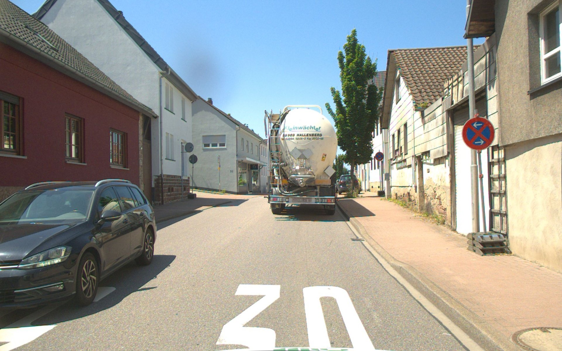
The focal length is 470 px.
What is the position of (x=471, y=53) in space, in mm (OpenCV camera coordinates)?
(3598, -2197, 9163)

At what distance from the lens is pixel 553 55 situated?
6915mm

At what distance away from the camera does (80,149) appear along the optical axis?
632 inches

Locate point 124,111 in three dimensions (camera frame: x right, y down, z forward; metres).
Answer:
(-6.82, -2.46, 19.97)

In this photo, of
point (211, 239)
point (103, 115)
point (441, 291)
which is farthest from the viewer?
point (103, 115)

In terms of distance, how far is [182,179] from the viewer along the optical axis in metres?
30.1

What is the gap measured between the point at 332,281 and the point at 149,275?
291cm

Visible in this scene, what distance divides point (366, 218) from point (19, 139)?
1038 cm

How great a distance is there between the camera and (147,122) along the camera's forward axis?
2510 cm

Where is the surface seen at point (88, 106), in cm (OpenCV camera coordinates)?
(-684, -220, 1641)

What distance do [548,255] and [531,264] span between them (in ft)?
0.88

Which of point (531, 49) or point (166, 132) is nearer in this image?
point (531, 49)

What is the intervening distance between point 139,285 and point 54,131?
8.97 m

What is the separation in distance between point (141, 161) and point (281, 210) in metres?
7.97

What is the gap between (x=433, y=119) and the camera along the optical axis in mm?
14265

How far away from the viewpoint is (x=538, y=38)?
7.20 metres

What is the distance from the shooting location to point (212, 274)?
728 cm

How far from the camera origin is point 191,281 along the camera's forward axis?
22.9ft

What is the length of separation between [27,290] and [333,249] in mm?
6026

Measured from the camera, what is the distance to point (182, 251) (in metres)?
9.73

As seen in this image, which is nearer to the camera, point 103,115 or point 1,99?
point 1,99

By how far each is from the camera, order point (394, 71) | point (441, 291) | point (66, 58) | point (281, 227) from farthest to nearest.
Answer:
1. point (394, 71)
2. point (66, 58)
3. point (281, 227)
4. point (441, 291)

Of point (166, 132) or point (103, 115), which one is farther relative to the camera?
point (166, 132)
